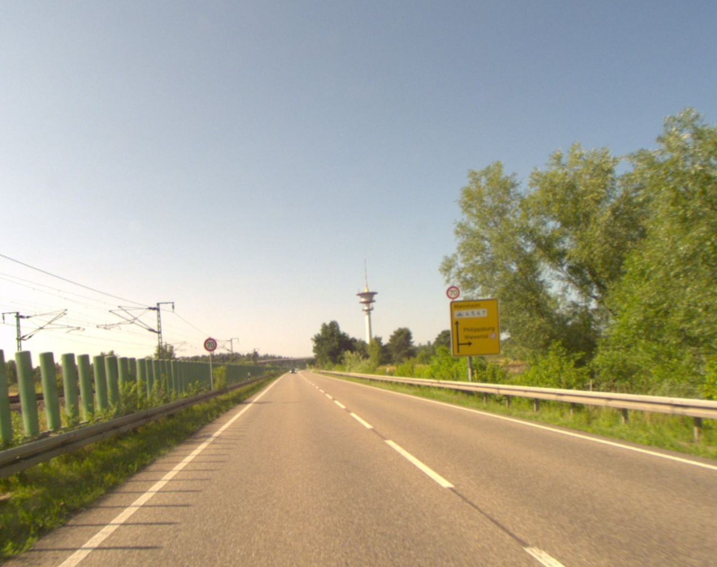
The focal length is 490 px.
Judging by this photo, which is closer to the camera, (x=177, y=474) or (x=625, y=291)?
(x=177, y=474)

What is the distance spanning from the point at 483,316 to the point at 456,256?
586 cm

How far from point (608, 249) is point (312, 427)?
14935mm

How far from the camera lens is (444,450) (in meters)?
9.14

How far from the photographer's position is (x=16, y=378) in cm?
612

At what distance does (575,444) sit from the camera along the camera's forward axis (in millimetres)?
9792

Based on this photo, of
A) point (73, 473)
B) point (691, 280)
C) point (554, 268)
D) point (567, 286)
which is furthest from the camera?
point (567, 286)

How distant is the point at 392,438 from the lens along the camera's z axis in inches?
425

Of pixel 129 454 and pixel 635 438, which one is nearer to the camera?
pixel 129 454

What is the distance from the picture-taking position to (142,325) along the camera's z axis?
43.5 meters

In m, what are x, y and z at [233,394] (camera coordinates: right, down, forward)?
(-6.99, 6.09, 26.10)

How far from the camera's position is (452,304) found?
23.0m

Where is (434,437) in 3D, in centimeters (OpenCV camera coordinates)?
(165, 341, 1082)

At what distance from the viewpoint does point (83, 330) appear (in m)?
44.0

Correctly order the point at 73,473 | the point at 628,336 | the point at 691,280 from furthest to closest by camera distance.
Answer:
the point at 628,336 → the point at 691,280 → the point at 73,473

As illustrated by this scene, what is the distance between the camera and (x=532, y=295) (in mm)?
23915

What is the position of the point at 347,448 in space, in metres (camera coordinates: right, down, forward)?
(-0.24, 3.29, 9.59)

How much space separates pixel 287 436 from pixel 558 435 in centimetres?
599

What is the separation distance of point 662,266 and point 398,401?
10.2 meters

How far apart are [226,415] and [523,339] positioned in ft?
55.4

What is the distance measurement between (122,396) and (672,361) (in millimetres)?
16799

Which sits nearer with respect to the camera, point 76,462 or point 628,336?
point 76,462

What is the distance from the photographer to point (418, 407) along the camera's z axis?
18.0 meters
